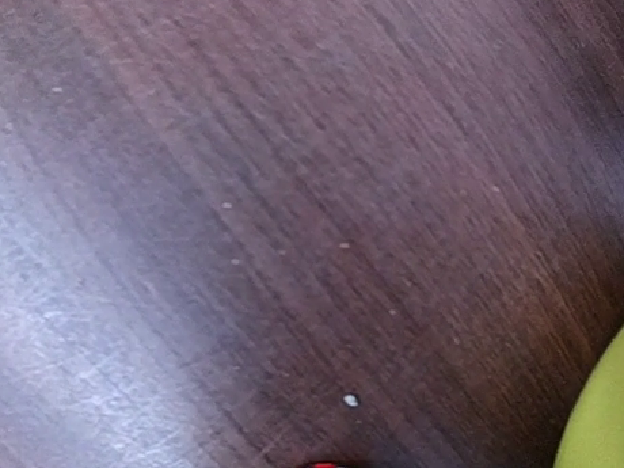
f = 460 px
How far would I have to move to get from pixel (252, 7) to pixel (140, 318) in a straight line? I need it in centimetres. Digits only.

6.5

Estimate the distance between the camera and pixel (140, 318). I need it in centimetres. Digits only.

8.7

Compute the norm of the vector from pixel (140, 422) to pixel (120, 121). I need it in centimetres. Digits only.

6.3

What's the camera's distance to pixel (120, 121)? I need it in centimetres. Digits only.

8.3

